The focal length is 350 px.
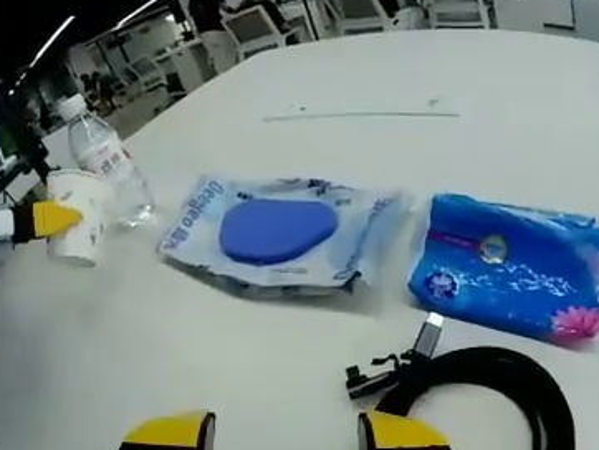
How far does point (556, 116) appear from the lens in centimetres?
32.1

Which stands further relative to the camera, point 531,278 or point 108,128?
point 108,128

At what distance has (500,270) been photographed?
19.0cm

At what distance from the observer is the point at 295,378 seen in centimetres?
18.7

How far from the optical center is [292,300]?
235 mm

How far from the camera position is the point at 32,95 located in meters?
4.15

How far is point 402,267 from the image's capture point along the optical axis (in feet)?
0.75

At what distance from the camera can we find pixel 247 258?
0.871ft

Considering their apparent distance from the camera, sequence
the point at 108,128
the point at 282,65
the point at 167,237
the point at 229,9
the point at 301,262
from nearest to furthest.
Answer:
the point at 301,262, the point at 167,237, the point at 108,128, the point at 282,65, the point at 229,9

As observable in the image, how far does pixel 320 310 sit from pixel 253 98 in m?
0.54

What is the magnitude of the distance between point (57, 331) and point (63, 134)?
2.11 meters

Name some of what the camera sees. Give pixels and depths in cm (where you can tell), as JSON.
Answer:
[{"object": "clear plastic water bottle", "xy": [105, 162]}, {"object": "blue tissue pack", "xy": [515, 263], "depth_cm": 18.7}, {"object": "coiled black cable", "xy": [490, 397]}, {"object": "broad white table", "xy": [598, 108]}]

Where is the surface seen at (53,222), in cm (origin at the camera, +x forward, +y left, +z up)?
(23.6, 20.1, 0.7)

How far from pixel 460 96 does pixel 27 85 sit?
6222 millimetres

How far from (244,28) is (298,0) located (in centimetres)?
90.7

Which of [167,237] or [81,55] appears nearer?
[167,237]

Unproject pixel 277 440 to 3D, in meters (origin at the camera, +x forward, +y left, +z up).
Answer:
(0.159, 0.011, -0.114)

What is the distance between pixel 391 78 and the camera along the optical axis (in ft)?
1.73
